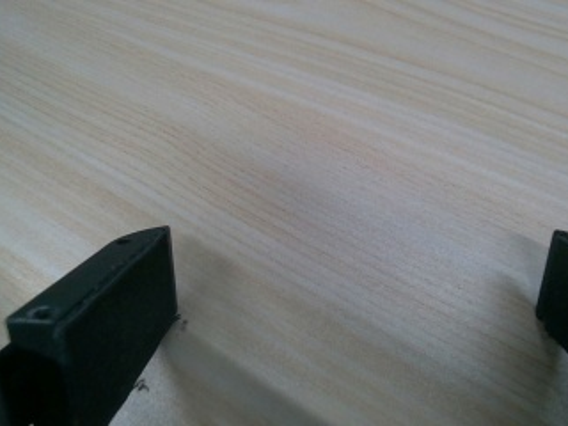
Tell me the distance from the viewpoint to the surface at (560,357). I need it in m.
0.090m
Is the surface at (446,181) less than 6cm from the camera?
No
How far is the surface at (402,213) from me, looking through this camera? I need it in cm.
11.0cm
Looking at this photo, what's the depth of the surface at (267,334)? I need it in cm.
9.9cm
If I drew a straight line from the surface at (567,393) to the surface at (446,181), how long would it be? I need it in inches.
2.4in
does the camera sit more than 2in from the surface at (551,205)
Yes
